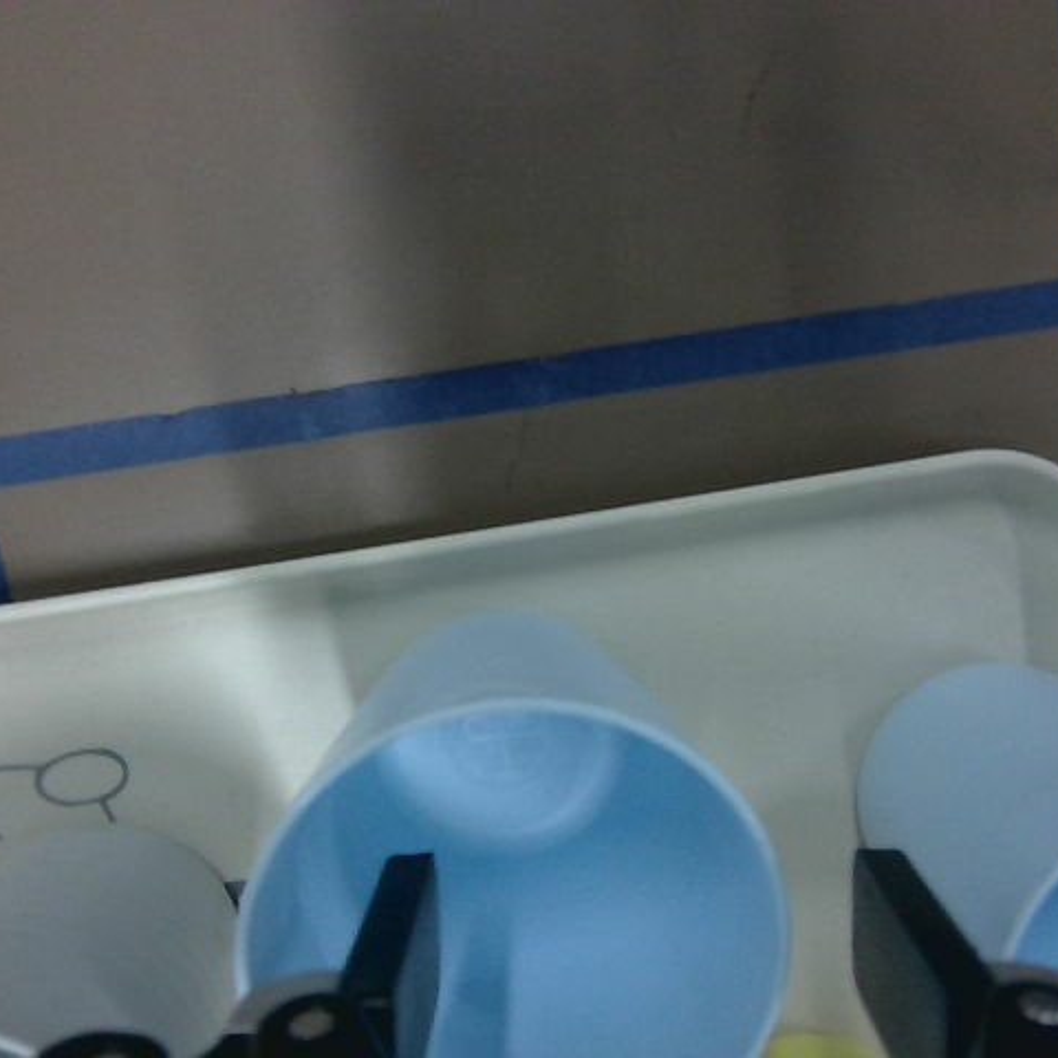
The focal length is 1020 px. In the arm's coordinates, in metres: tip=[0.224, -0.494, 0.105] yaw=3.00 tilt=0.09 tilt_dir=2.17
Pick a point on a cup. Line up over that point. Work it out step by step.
Cup: pixel (613, 913)
Going straight down, the gripper lands at: (600, 741)
Offset right in the image ≈ 0.001 m
Offset up in the image ≈ -0.027 m
Image right, in the arm's axes = (cos(yaw), sin(yaw)) = (cos(3.00), sin(3.00)) = (-0.990, 0.141)
Image up, in the arm's axes = (-sin(yaw), cos(yaw)) = (-0.141, -0.990)
Move = offset right × image right + offset up × image up = 0.001 × (-0.990, 0.141) + (-0.027) × (-0.141, -0.990) = (0.003, 0.027) m
New position = tip + move = (0.224, -0.494) + (0.003, 0.027) = (0.227, -0.467) m
Distance to move = √(0.003² + 0.027²) = 0.027 m
Lined up already (within 0.02 m)? 0.027 ≥ 0.02, so no
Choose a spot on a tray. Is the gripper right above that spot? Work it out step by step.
Tray: pixel (173, 706)
Going straight down, the gripper lands at: (600, 741)
Offset right in the image ≈ -0.096 m
Offset up in the image ≈ 0.007 m
Image right, in the arm's axes = (cos(yaw), sin(yaw)) = (cos(3.00), sin(3.00)) = (-0.990, 0.141)
Image up, in the arm's axes = (-sin(yaw), cos(yaw)) = (-0.141, -0.990)
Move = offset right × image right + offset up × image up = -0.096 × (-0.990, 0.141) + 0.007 × (-0.141, -0.990) = (0.094, -0.020) m
New position = tip + move = (0.224, -0.494) + (0.094, -0.020) = (0.318, -0.514) m
Distance to move = √(0.094² + (-0.020)²) = 0.096 m
Lined up (within 0.02 m)? 0.096 ≥ 0.02, so no
